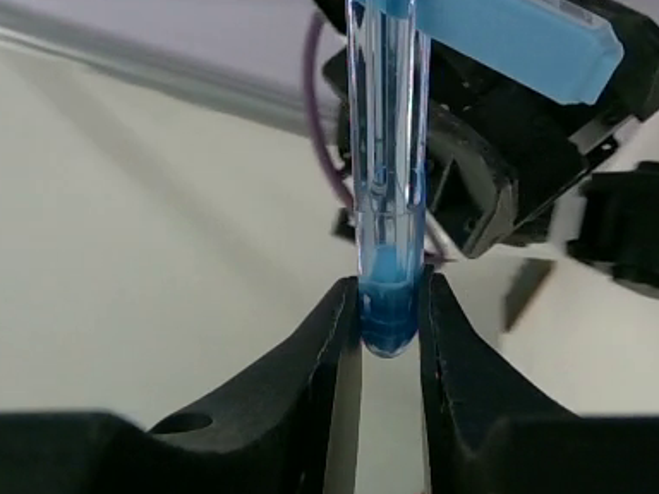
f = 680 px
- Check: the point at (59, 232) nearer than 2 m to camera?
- yes
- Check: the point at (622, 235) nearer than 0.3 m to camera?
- no
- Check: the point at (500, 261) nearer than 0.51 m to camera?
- no
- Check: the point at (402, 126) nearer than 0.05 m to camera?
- no
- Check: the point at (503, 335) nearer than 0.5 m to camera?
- no
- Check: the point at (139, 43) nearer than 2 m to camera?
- yes
